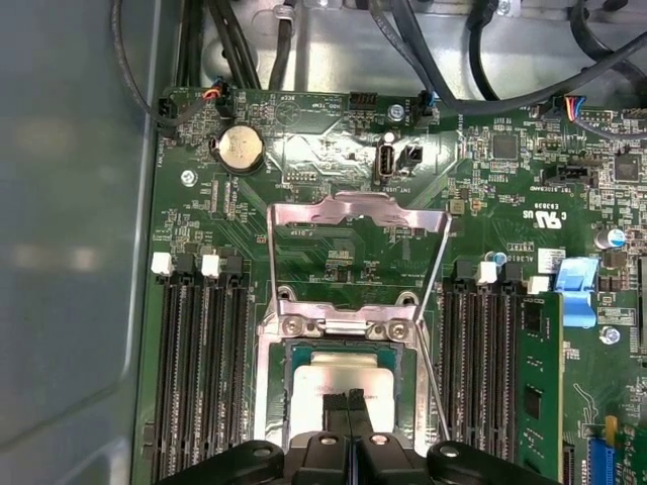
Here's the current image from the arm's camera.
Euclidean the green motherboard near (335,152)–the spot at (586,123) = 11.0 cm
Euclidean the spot at (554,450)–the spot at (384,50) = 19.3 cm
Euclidean the spot at (611,125)–the spot at (359,319) = 15.2 cm
